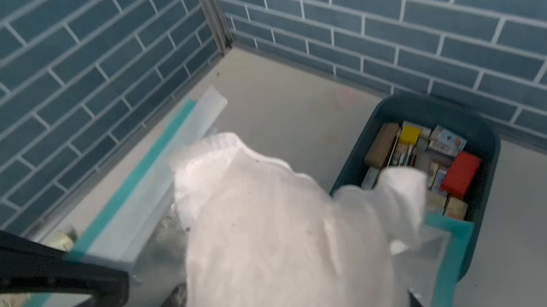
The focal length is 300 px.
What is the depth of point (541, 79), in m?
0.404
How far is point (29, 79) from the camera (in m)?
0.497
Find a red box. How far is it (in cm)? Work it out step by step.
Position in the image: (466, 165)
Edge pixels: (451, 194), (470, 154)
Size in the image = √((470 - 451)² + (194 - 154)²) = 44 px
Physical size ≈ 6.4 cm
Depth = focal length × physical size / size in the image = 300 × 6.4 / 44 = 43.6 cm
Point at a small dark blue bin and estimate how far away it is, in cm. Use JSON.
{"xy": [427, 111], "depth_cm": 47.2}
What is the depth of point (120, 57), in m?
0.608
